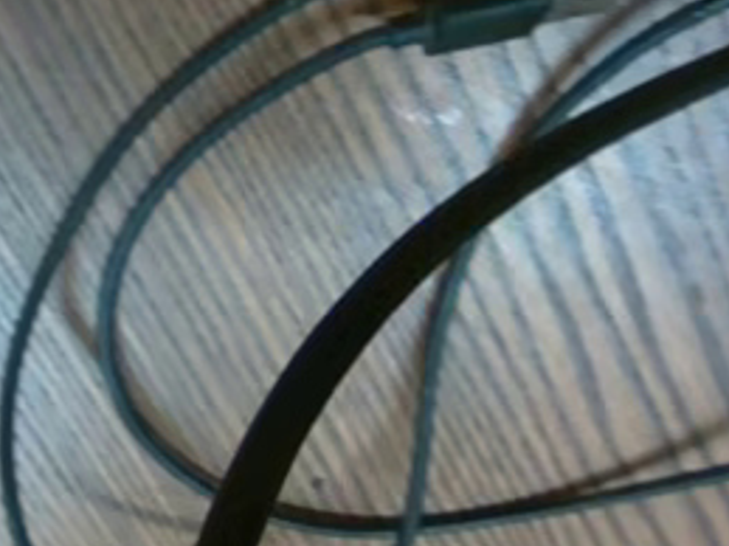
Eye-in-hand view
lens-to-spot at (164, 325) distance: 186 millimetres
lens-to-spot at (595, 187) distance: 180 millimetres
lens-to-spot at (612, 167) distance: 179 millimetres
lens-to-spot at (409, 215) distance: 180 millimetres
